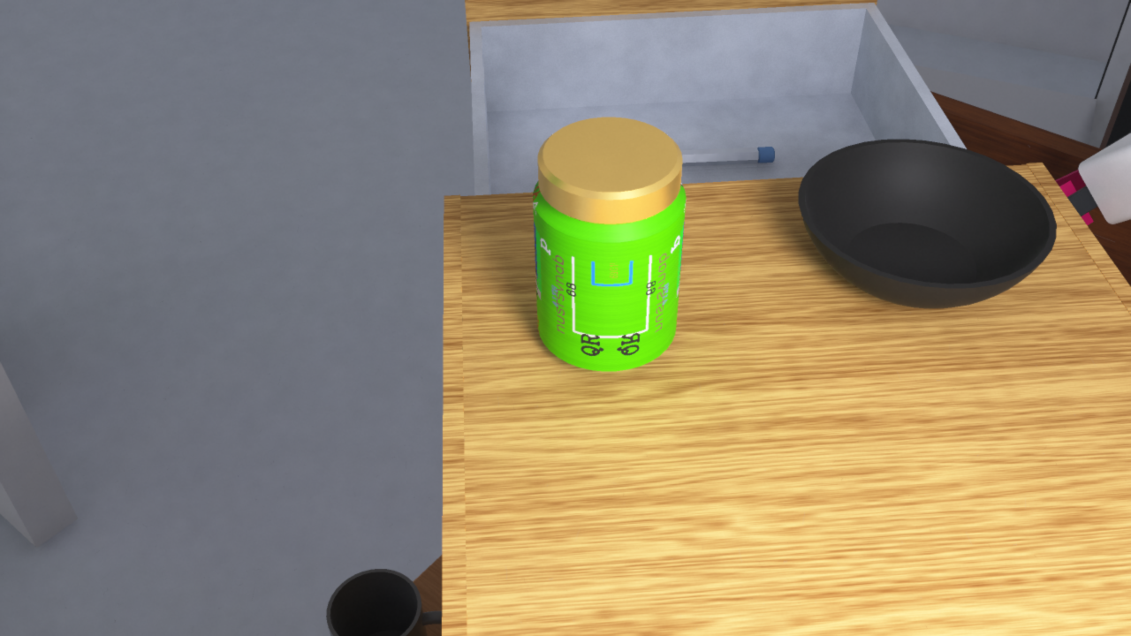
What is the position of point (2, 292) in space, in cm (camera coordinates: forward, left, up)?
(252.8, 129.2, 5.8)

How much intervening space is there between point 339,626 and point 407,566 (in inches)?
43.19

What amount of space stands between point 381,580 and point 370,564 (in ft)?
3.662

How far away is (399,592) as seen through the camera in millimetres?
890

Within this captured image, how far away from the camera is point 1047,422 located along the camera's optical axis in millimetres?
446

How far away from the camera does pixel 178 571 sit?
1.955 metres

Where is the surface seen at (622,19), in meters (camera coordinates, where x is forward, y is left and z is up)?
(0.764, -0.039, 0.207)

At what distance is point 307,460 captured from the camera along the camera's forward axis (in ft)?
7.028

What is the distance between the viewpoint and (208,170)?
2888 millimetres

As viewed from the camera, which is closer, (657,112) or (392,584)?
(657,112)

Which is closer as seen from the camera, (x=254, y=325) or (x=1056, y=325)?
(x=1056, y=325)

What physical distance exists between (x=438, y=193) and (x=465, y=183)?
3.10 inches

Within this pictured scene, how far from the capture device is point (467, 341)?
48.5cm

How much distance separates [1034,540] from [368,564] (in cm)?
168.1

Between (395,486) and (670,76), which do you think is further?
(395,486)

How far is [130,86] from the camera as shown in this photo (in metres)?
3.215

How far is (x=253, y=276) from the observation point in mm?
2560
